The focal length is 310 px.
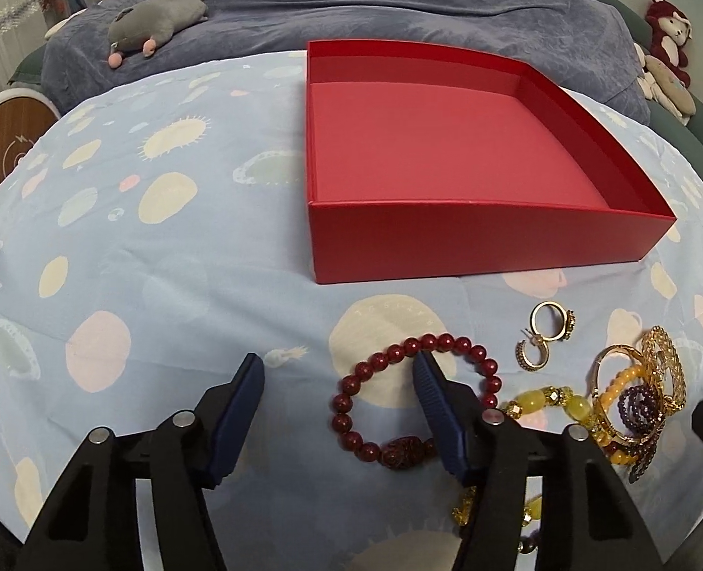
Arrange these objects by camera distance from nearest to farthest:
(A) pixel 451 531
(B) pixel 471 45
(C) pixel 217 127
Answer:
(A) pixel 451 531, (C) pixel 217 127, (B) pixel 471 45

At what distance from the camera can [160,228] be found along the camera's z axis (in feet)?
0.519

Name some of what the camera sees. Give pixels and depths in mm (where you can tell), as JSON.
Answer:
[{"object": "dark red bead bracelet", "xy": [350, 440]}, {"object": "grey plush toy", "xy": [153, 12]}, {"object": "empty red box", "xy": [457, 165], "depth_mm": 194}]

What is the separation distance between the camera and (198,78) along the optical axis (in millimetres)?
294

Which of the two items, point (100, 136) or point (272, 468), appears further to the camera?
point (100, 136)

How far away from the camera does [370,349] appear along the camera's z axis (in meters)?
0.127

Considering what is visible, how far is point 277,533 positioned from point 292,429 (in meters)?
0.044

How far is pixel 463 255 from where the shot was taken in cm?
12.9

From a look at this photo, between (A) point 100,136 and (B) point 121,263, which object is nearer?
(B) point 121,263

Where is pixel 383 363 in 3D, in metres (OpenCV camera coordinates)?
(0.013, 0.031, 0.121)

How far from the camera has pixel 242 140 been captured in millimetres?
204

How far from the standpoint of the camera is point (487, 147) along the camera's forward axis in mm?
210

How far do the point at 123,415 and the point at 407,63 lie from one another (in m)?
0.351

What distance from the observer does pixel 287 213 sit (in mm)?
164

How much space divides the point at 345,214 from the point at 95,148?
1.020 ft

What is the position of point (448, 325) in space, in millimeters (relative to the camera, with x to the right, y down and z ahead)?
(43, 18, 133)

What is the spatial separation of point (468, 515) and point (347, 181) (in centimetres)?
18.1

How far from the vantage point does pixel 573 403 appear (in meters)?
0.110
